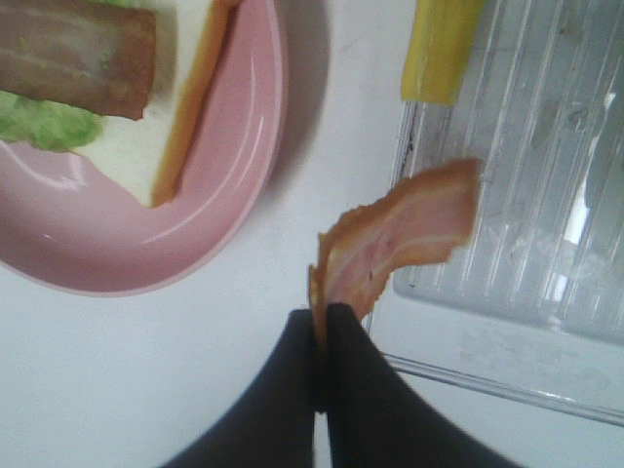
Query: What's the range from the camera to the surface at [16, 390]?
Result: 0.309 m, roughly.
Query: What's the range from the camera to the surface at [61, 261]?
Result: 0.248 m, roughly.
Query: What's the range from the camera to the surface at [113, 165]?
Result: 0.218 m, roughly.
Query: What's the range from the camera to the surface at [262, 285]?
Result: 0.246 m, roughly.
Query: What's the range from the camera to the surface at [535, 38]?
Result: 0.187 m, roughly.
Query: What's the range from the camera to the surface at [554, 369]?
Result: 0.222 m, roughly.
